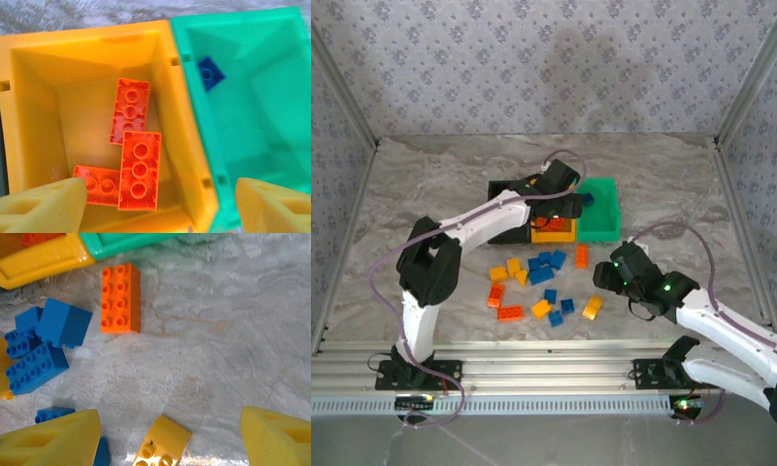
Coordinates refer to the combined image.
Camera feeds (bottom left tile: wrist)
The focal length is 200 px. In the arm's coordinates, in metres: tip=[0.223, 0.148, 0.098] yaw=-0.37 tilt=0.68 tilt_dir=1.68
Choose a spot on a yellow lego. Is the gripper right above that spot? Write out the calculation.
Yellow lego: at (162, 442)
Where the gripper would land: (205, 396)
Gap right in the picture ≈ -0.032 m
Gap up in the picture ≈ -0.034 m
Picture right, in the arm's axes = (cos(yaw), sin(yaw)) = (cos(-0.37), sin(-0.37)) = (0.932, -0.362)
Picture up, in the arm's axes = (-sin(yaw), cos(yaw)) = (0.362, 0.932)
Move = gap right × picture right + gap up × picture up = -0.032 × (0.932, -0.362) + (-0.034) × (0.362, 0.932) = (-0.042, -0.020) m
Target = tip + move = (0.223, 0.148) + (-0.042, -0.020) = (0.181, 0.128) m
Distance to move = √((-0.042)² + (-0.020)²) = 0.047 m
Lined up (within 0.02 m)? 0.047 ≥ 0.02, so no
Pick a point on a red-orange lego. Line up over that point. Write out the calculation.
Red-orange lego: at (120, 298)
Where the gripper would land: (205, 396)
Gap right in the picture ≈ -0.069 m
Gap up in the picture ≈ 0.088 m
Picture right, in the arm's axes = (cos(yaw), sin(yaw)) = (cos(-0.37), sin(-0.37)) = (0.932, -0.362)
Picture up, in the arm's axes = (-sin(yaw), cos(yaw)) = (0.362, 0.932)
Move = gap right × picture right + gap up × picture up = -0.069 × (0.932, -0.362) + 0.088 × (0.362, 0.932) = (-0.032, 0.107) m
Target = tip + move = (0.223, 0.148) + (-0.032, 0.107) = (0.191, 0.255) m
Distance to move = √((-0.032)² + 0.107²) = 0.112 m
Lined up to begin with (within 0.02 m)? 0.112 ≥ 0.02, so no
